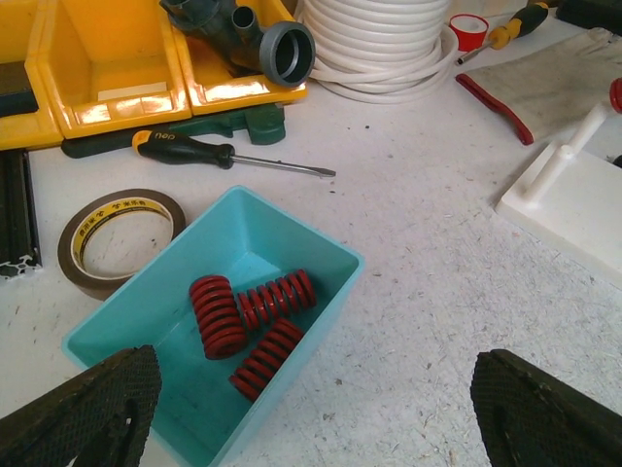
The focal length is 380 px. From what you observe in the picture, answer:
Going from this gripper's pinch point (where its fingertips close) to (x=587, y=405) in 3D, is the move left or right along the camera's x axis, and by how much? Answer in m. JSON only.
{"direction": "right", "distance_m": 0.045}

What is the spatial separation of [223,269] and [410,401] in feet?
0.54

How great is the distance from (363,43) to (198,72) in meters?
0.19

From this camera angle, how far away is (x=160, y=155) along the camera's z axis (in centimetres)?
35.7

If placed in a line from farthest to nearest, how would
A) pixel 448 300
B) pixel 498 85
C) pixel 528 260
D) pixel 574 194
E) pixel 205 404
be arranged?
pixel 498 85 > pixel 574 194 > pixel 528 260 > pixel 448 300 > pixel 205 404

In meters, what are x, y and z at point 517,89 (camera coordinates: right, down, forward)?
(0.230, -0.170, 0.431)

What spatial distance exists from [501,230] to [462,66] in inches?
9.98

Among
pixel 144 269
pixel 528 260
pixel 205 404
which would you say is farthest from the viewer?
pixel 528 260

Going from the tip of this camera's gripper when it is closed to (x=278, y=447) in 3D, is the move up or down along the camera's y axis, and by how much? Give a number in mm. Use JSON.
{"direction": "down", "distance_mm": 97}

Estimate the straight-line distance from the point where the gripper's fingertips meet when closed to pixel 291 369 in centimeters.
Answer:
13.0

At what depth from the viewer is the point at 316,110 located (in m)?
0.42

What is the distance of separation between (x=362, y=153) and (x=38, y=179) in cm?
31.4

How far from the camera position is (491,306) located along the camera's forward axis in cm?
29.4

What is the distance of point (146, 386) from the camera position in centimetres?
8.9

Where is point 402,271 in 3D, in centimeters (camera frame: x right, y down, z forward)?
(7.0, 2.7, 31.0)

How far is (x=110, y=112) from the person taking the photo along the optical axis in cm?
35.4

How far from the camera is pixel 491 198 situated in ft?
1.17

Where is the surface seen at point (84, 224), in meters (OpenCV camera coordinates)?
(-0.192, -0.012, 0.309)

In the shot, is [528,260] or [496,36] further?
[496,36]

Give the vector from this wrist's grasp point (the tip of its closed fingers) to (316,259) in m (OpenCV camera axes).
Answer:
(-0.001, -0.019, 0.168)

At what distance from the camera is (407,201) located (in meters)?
0.35

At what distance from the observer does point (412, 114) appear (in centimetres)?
42.5

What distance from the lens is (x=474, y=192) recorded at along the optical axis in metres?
0.36

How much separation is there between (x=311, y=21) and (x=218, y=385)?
37.4 cm

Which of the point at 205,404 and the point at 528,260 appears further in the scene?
the point at 528,260

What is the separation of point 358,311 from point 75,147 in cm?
31.0

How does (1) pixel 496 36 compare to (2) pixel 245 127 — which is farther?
(1) pixel 496 36
